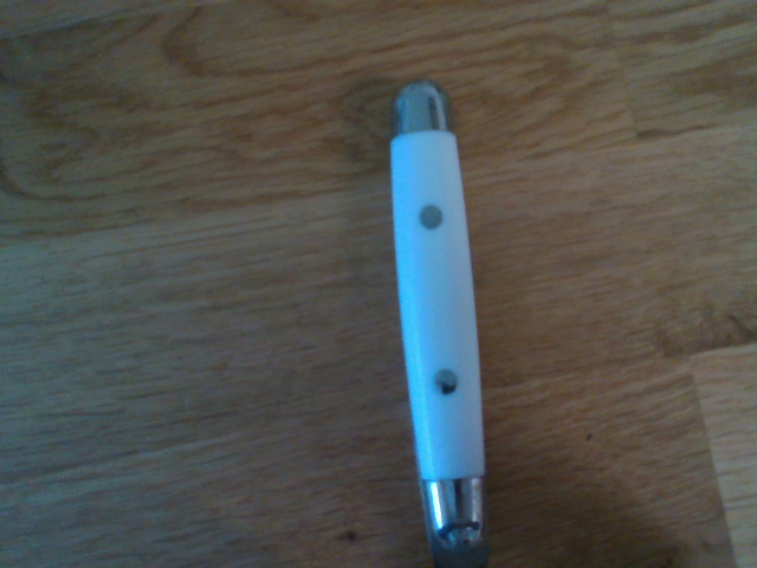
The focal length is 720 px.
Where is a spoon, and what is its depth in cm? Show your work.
Location: (437, 321)
Edge pixels: (401, 328), (476, 322)
Size in the image = sqrt((476 - 401)**2 + (328 - 322)**2) = 75 px
True size ~ 1.5 cm
Depth = focal length * true size / size in the image = 720 * 1.5 / 75 = 14.4 cm
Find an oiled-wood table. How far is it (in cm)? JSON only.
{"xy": [179, 297], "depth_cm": 15.7}
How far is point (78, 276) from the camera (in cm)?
15.7
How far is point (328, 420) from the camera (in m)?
0.15
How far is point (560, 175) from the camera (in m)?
0.16
